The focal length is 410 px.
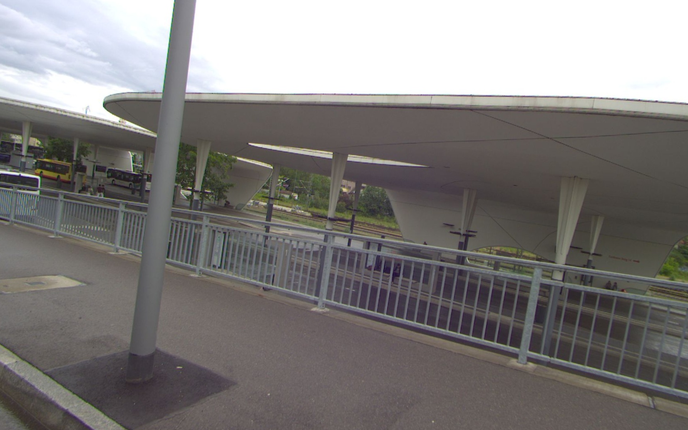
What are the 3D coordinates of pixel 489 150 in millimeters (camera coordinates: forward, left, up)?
(11264, -4059, 1740)

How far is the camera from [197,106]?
15789 mm

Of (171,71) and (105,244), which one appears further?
(105,244)

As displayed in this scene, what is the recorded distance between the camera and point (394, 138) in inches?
500

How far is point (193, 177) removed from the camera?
38196 millimetres

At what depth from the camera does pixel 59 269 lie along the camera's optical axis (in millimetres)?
6442

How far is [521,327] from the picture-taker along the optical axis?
68.1ft

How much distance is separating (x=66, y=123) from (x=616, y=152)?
120 ft

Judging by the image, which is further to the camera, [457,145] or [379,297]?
[379,297]

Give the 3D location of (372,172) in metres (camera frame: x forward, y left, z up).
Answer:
(28.00, -2.00, 2.81)

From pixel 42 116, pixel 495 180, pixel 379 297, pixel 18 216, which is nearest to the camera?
pixel 18 216

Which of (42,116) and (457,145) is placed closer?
(457,145)

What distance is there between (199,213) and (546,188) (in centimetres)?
1530

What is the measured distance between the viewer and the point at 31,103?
101 feet

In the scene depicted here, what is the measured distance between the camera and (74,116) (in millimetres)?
31591

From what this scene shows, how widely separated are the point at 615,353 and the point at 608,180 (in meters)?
10.7

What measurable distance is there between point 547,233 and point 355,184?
66.2 feet

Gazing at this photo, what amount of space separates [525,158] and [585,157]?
1.54m

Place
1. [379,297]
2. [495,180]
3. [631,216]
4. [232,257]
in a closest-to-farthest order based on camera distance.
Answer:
[232,257], [495,180], [379,297], [631,216]

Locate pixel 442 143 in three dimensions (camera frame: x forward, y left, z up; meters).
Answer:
(11.90, -2.88, 2.00)

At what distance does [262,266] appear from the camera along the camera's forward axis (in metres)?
6.01

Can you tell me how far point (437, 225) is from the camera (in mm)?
47524

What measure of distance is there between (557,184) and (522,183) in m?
1.87
